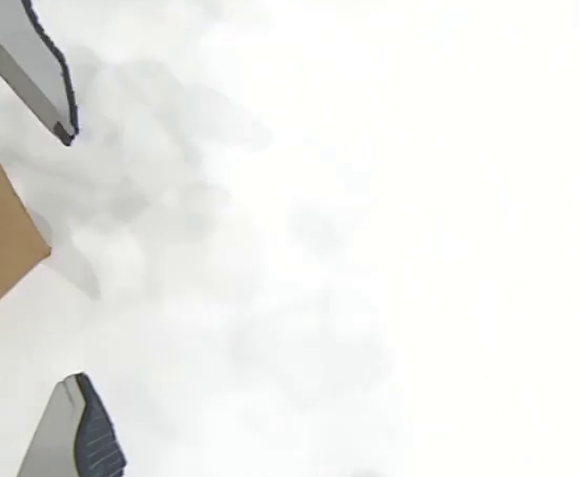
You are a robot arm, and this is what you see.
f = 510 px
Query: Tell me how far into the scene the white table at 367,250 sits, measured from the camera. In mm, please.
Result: 283 mm.
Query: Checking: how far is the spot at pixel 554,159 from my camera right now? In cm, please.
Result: 34.0 cm.
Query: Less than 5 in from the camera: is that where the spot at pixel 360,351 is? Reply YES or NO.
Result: NO.
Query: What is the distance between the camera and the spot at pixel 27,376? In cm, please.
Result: 22.5 cm.
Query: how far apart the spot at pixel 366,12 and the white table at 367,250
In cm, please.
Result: 17.0 cm.
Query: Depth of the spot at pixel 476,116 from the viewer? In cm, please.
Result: 34.1 cm.
